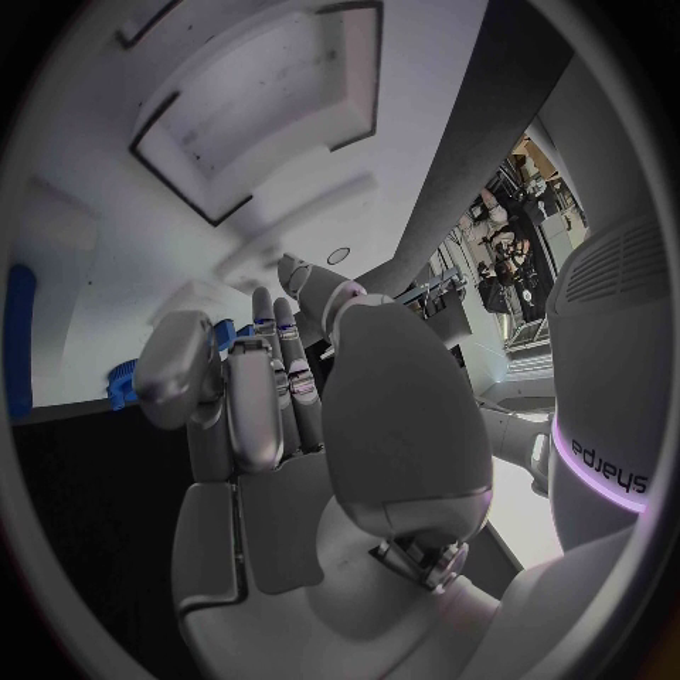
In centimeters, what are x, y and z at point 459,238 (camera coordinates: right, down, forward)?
(185.9, -119.6, 232.4)

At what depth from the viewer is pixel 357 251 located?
7.04 inches

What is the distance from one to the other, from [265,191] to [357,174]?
52 mm

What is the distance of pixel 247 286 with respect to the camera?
0.133m

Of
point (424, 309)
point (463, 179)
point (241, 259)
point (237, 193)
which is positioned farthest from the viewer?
point (424, 309)

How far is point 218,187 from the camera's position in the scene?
0.047 meters

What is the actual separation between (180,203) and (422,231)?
0.262 m

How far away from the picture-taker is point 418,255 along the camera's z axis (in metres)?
0.322

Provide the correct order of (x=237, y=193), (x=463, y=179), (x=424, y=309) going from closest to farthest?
(x=237, y=193) → (x=463, y=179) → (x=424, y=309)

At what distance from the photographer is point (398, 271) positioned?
1.154ft

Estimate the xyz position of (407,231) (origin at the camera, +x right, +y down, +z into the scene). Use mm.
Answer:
(88, -105, 208)

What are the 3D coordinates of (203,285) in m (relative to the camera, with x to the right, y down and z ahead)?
(-0.088, -0.029, 0.108)

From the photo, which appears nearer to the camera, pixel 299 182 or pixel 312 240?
pixel 299 182

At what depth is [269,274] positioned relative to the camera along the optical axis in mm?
133

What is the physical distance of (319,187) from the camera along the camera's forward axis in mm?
91

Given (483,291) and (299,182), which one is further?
(483,291)

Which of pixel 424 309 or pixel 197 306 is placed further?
pixel 424 309

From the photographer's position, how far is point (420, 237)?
0.242 metres

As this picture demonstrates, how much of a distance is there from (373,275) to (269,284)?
0.198 metres

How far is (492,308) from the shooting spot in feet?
7.460

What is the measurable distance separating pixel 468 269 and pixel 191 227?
323.9cm

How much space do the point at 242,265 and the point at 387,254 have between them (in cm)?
18.3
